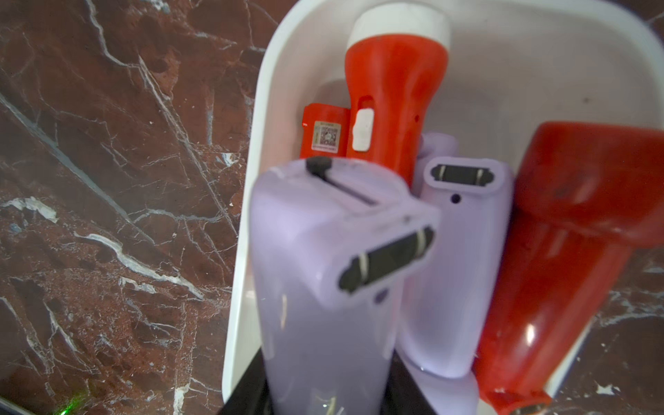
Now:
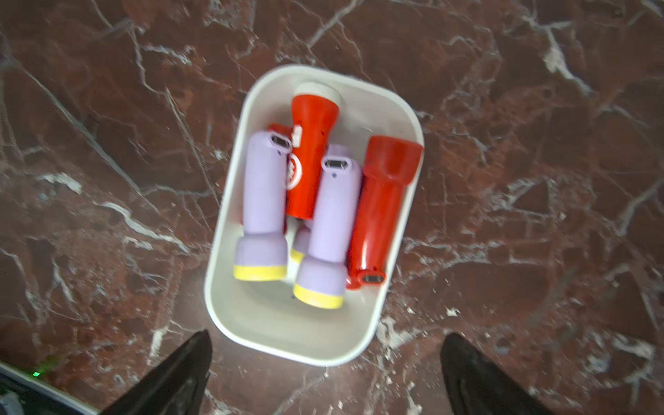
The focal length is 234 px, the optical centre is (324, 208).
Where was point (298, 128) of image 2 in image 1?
[364, 111]
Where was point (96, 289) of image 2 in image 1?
[99, 339]
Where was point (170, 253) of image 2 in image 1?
[179, 298]
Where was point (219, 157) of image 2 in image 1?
[229, 162]
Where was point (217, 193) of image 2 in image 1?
[231, 217]
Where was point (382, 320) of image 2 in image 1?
hidden
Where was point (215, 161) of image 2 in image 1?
[225, 169]
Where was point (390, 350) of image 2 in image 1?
out of view
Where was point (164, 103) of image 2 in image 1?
[139, 82]
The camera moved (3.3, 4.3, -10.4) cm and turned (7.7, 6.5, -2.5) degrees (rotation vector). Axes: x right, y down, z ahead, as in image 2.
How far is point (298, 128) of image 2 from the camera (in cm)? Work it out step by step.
Same point in image 1: (364, 111)
Lens distortion: small, but non-square pixels can throw off triangulation
Estimated depth ≈ 22.0 cm
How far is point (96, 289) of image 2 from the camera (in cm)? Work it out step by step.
Same point in image 1: (99, 339)
Lens distortion: small, but non-square pixels can throw off triangulation
Estimated depth ≈ 28.8 cm
